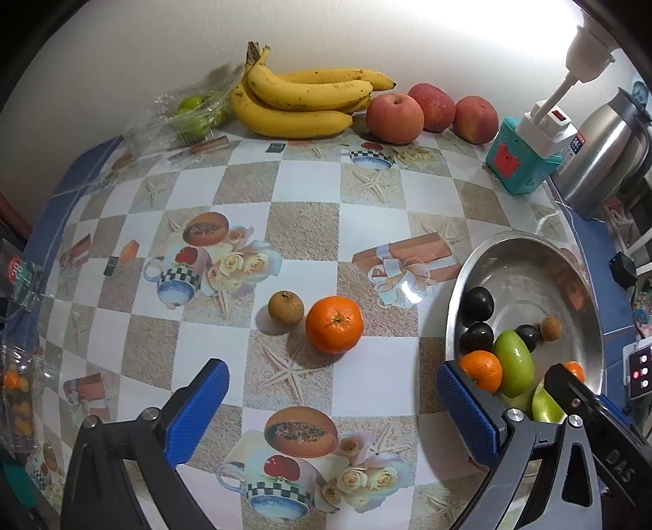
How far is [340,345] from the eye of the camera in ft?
0.519

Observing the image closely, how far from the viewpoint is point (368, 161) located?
0.255 metres

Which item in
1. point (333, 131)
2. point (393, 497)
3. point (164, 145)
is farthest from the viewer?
point (164, 145)

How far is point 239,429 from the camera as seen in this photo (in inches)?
6.17

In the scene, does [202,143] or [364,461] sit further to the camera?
[202,143]

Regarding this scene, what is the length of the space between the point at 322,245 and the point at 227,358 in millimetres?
123

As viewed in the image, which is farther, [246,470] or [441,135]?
[441,135]

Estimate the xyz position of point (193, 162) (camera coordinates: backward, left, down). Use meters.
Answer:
(-0.258, 0.176, -0.159)

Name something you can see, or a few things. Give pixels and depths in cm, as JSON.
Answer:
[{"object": "checked counter", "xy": [306, 195], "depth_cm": 23.2}, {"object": "small brown fruit", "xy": [286, 307], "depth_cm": 17.2}]

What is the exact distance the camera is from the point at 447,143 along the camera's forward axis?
285 mm

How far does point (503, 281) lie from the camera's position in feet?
0.665

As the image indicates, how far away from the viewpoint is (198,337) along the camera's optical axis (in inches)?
7.20

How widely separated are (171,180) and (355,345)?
0.289m

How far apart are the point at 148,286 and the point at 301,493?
227 mm

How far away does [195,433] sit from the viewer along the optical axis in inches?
2.71

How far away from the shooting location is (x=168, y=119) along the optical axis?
22.9 centimetres

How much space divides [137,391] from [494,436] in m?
0.251

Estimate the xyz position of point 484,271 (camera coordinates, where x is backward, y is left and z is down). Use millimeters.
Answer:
(-193, -138, -14)
